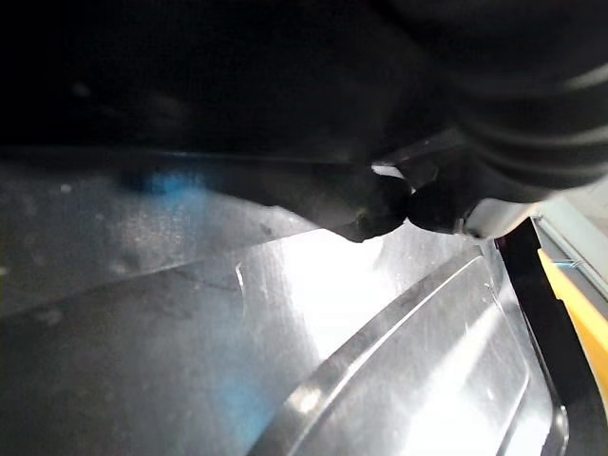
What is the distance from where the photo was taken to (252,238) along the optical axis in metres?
0.06

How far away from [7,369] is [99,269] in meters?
0.01

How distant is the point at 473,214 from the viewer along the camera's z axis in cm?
7.6

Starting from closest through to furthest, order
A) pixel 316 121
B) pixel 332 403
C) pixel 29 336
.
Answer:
pixel 29 336 < pixel 316 121 < pixel 332 403

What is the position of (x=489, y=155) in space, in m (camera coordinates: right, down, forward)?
(0.032, -0.015, 0.052)

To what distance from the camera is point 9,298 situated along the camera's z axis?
0.03 meters

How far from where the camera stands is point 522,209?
2.23 inches

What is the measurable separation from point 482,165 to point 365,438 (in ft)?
0.27

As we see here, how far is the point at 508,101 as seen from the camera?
0.131ft

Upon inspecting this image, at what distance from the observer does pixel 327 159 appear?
0.07 meters

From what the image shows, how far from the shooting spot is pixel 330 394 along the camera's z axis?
0.07 meters

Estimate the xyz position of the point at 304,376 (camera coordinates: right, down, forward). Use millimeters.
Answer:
(-2, 34, 69)

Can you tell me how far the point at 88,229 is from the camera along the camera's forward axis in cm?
4.0

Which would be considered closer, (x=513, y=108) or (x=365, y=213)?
(x=513, y=108)

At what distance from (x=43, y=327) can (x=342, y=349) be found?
69 millimetres

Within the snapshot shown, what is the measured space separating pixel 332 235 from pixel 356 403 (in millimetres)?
49

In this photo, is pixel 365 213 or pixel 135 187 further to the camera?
pixel 365 213

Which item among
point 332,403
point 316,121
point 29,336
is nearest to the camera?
point 29,336

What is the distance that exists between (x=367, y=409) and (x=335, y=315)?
0.03 meters

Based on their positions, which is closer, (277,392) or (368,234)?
(277,392)

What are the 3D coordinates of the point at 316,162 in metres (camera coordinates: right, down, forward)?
(0.001, -0.019, 0.073)

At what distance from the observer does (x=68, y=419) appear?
0.04 metres
